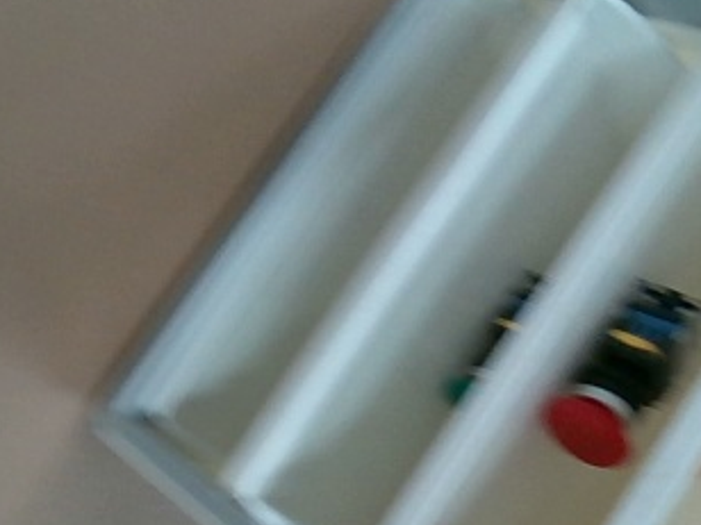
Give me the depth of the red-capped button near (608,389).
Options: 50.9 cm | 74.5 cm | 34.8 cm
Answer: 34.8 cm
does pixel (199,78) sit further than 53 cm away from the lens
Options: No | Yes
Answer: No
From where this photo was taken, how far away is pixel (233,514)?
Options: 55.4 cm | 92.9 cm | 33.1 cm
Answer: 33.1 cm
Pixel (285,14) is how far from the camera?
Options: 17.8 cm | 38.9 cm | 26.3 cm | 57.4 cm
Answer: 38.9 cm
If you measured from the camera, would pixel (83,1) or pixel (244,307) be closer?
Options: pixel (83,1) | pixel (244,307)
Answer: pixel (83,1)
the depth at pixel (39,378)?
Options: 36.4 cm | 71.2 cm
Answer: 36.4 cm
what's the real distance the red-capped button near (608,389) to pixel (83,1)
Options: 24.3 cm | 11.9 cm | 49.5 cm
Answer: 24.3 cm
